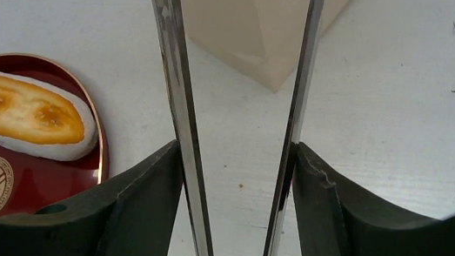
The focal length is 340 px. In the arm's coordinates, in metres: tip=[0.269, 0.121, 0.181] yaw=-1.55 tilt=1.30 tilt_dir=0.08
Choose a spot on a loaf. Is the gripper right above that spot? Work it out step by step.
Loaf: pixel (23, 115)
Spot straight below the gripper: (281, 205)
Error right in the image ~ -0.241 m
Error up in the image ~ 0.080 m
Image right, in the arm's axes = (cos(yaw), sin(yaw)) = (cos(-1.55), sin(-1.55)) = (0.021, -1.000)
Image up, in the arm's axes = (-sin(yaw), cos(yaw)) = (1.000, 0.021)
Move = error right * image right + error up * image up = -0.241 * (0.021, -1.000) + 0.080 * (1.000, 0.021) = (0.075, 0.243) m
New position = tip + move = (0.269, 0.121) + (0.075, 0.243) = (0.344, 0.364) m
Length of the move = sqrt(0.075**2 + 0.243**2) = 0.254 m
Lined up (within 0.02 m)? 0.254 >= 0.02, so no
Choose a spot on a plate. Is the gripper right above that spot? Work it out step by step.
Plate: pixel (14, 181)
Spot straight below the gripper: (281, 205)
Error right in the image ~ -0.279 m
Error up in the image ~ 0.026 m
Image right, in the arm's axes = (cos(yaw), sin(yaw)) = (cos(-1.55), sin(-1.55)) = (0.021, -1.000)
Image up, in the arm's axes = (-sin(yaw), cos(yaw)) = (1.000, 0.021)
Move = error right * image right + error up * image up = -0.279 * (0.021, -1.000) + 0.026 * (1.000, 0.021) = (0.020, 0.280) m
New position = tip + move = (0.269, 0.121) + (0.020, 0.280) = (0.289, 0.401) m
Length of the move = sqrt(0.020**2 + 0.280**2) = 0.281 m
Lined up (within 0.02 m)? 0.281 >= 0.02, so no
